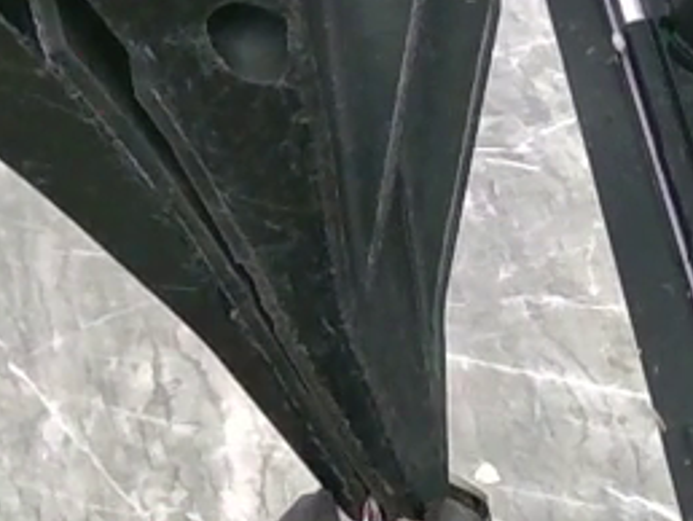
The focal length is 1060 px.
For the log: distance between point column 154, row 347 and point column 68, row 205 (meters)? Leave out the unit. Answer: 0.346
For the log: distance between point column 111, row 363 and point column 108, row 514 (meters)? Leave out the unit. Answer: 0.066
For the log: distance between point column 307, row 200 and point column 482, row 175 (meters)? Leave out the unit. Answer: 0.379
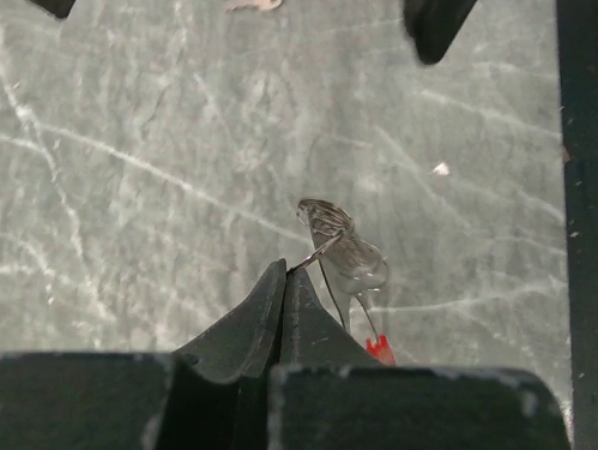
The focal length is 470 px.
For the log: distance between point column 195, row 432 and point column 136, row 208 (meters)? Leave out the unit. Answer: 0.339
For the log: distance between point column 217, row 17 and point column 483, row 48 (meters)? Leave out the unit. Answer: 0.211
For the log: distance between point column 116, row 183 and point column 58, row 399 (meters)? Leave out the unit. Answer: 0.366
